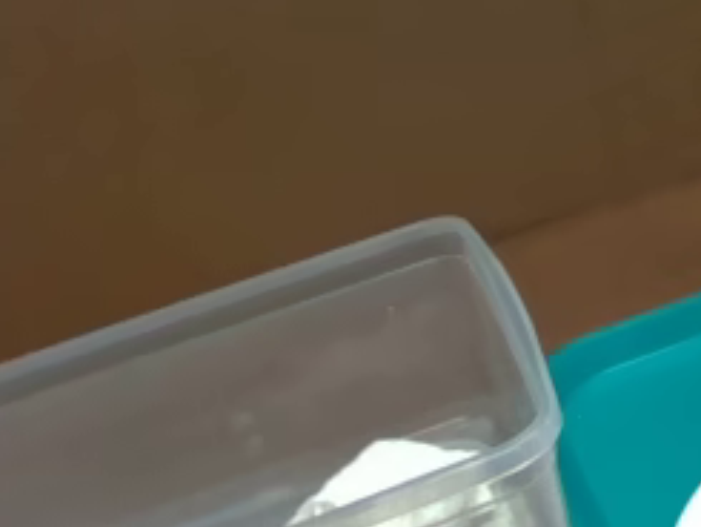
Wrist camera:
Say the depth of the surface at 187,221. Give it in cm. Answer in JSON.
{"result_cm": 61.9}

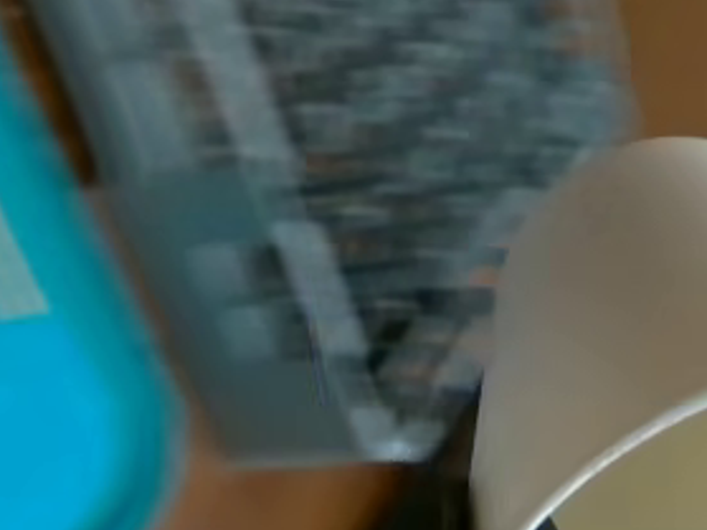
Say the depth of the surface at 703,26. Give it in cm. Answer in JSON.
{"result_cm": 81.7}

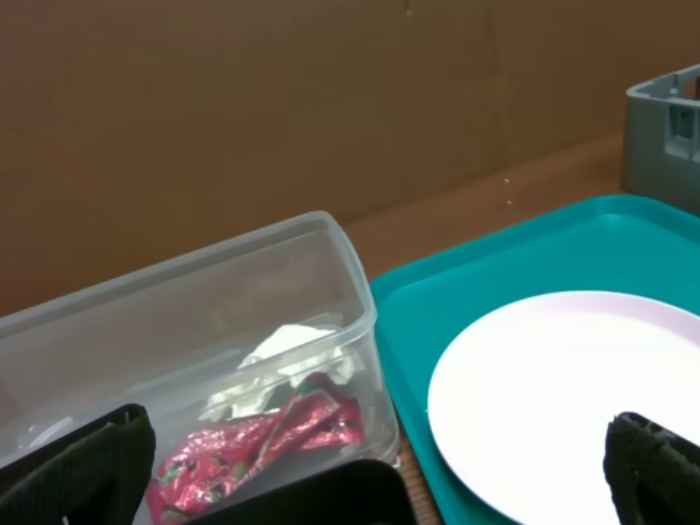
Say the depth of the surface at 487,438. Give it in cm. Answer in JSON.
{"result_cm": 27.2}

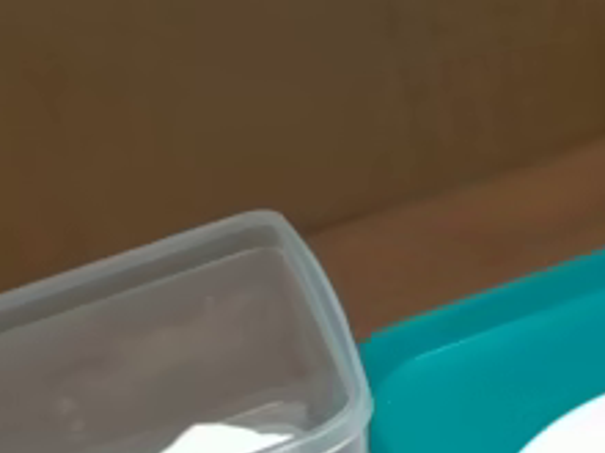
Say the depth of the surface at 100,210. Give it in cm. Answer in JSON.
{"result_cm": 60.6}

